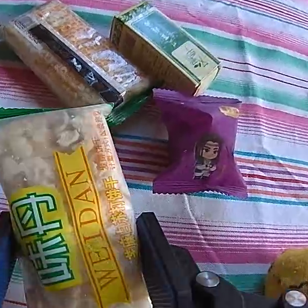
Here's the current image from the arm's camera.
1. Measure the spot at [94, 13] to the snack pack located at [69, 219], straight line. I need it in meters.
0.176 meters.
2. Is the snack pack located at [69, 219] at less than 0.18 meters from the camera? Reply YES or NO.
YES.
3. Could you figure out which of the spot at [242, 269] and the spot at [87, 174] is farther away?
The spot at [242, 269].
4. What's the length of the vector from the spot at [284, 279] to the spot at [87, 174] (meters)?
0.115 meters.
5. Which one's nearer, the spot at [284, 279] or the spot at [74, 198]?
The spot at [74, 198].
